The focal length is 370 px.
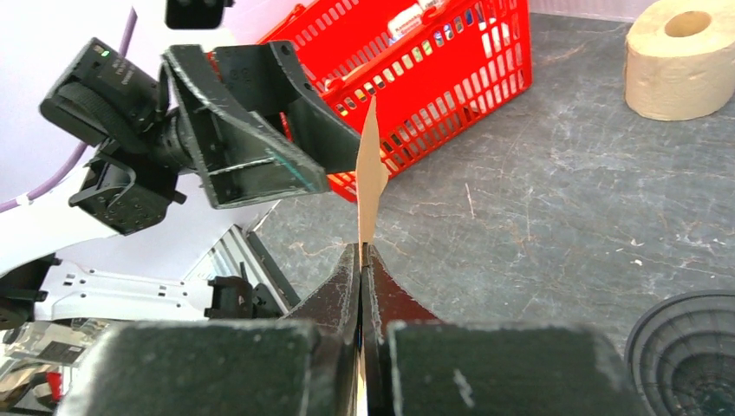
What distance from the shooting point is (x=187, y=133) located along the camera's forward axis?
8.96 inches

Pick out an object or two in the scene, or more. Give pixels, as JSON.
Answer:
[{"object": "filter", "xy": [368, 172]}]

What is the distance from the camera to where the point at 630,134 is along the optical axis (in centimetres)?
50.6

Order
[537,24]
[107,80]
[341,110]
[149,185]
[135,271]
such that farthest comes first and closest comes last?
1. [135,271]
2. [537,24]
3. [341,110]
4. [149,185]
5. [107,80]

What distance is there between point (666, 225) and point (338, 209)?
0.50 metres

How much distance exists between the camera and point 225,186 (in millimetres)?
238

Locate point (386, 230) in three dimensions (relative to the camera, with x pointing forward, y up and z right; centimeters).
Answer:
(63.9, -3.8, 3.4)

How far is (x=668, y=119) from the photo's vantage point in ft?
1.59

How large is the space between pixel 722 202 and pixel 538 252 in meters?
0.20

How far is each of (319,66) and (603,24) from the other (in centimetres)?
51.6

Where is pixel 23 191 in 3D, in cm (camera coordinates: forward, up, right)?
(62.3, 3.0, -57.6)

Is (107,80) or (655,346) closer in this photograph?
(655,346)

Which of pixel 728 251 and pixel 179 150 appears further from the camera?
pixel 728 251

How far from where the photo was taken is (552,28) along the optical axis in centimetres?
67.6

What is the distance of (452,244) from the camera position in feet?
1.84

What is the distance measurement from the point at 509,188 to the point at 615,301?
0.21 meters

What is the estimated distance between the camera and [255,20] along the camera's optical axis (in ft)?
2.28

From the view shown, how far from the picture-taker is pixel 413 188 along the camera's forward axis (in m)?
0.66
